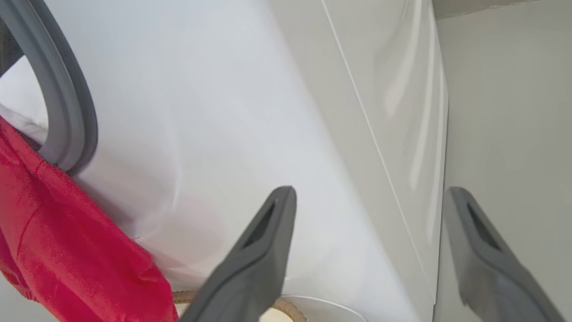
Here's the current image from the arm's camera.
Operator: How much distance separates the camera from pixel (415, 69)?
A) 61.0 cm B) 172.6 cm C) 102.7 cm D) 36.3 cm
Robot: D) 36.3 cm
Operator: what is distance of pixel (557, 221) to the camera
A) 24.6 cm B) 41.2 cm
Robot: B) 41.2 cm
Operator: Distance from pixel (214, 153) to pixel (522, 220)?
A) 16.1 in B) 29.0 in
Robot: A) 16.1 in
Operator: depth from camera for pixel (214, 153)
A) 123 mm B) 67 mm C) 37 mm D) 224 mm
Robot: D) 224 mm
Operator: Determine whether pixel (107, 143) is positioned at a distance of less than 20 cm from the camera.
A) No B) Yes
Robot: A) No
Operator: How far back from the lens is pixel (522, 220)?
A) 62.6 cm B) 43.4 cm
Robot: B) 43.4 cm
